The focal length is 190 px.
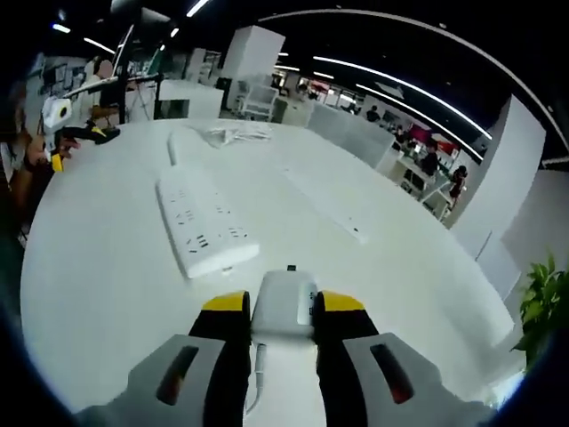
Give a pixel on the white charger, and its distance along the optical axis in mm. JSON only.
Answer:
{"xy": [284, 304], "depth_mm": 92}

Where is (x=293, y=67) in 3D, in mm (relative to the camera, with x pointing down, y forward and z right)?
(-4349, 4383, 269)

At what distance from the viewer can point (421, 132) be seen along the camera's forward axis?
3.360 metres

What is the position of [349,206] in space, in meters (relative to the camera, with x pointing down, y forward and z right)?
(-0.013, 0.418, 0.151)

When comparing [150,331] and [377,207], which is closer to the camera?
[150,331]

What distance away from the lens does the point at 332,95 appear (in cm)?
429.7

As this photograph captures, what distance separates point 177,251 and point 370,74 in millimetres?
5588

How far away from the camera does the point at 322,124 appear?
1.476m

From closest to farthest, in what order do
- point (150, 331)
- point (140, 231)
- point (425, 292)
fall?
point (150, 331) → point (140, 231) → point (425, 292)

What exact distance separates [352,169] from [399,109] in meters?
4.914

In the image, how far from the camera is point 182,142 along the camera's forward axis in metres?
0.426

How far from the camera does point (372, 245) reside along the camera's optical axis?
1.077 ft

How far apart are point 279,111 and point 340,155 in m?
2.577

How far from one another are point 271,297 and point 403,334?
237 mm

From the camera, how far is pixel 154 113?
1.349 metres

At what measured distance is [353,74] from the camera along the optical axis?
382.8cm

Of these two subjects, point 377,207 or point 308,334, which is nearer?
point 308,334

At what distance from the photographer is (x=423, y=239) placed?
43.1 cm
